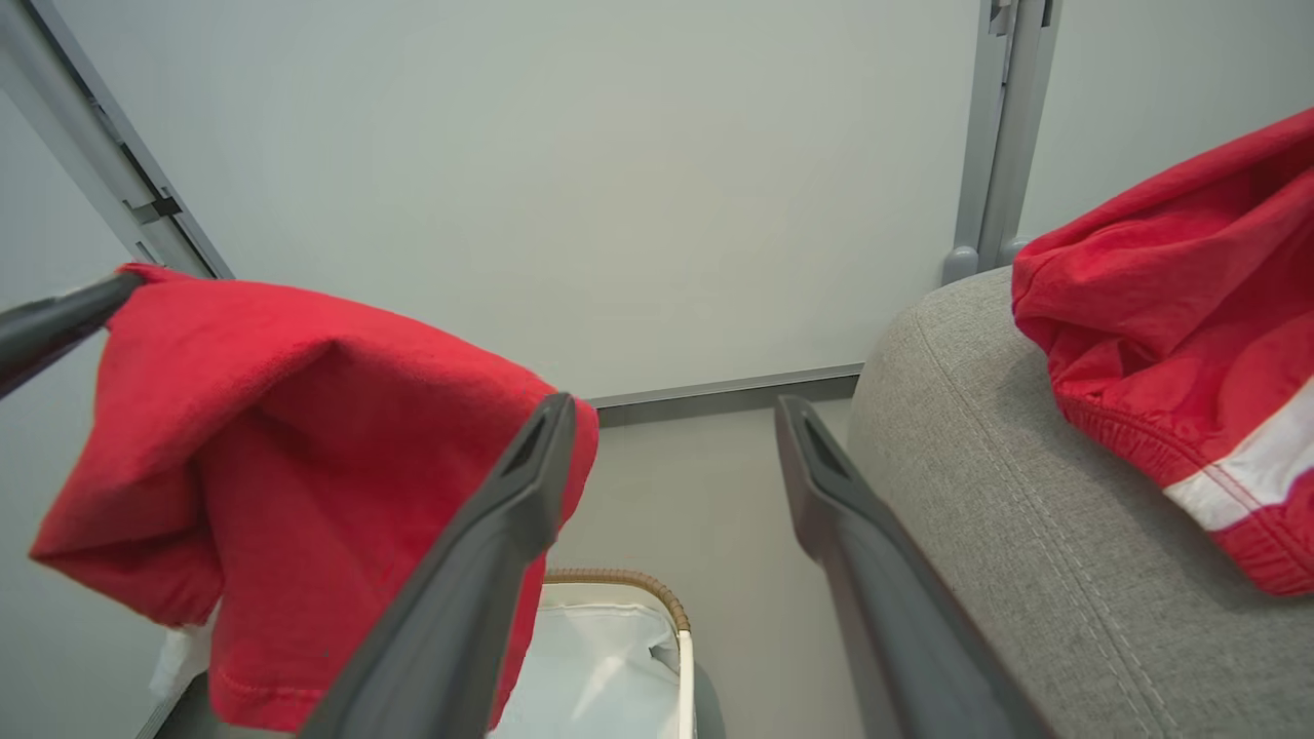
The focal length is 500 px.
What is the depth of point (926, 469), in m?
0.291
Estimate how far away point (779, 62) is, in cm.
50.4
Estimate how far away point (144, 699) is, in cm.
47.6
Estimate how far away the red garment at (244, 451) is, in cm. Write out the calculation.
Actual size ≈ 12.3 cm
Opposite edges: (127, 606), (357, 303)
Apparent size = √((357 - 127)² + (606 - 303)²) = 380 px
Depth = focal length · actual size / apparent size = 500 · 12.3 / 380 = 16.2 cm
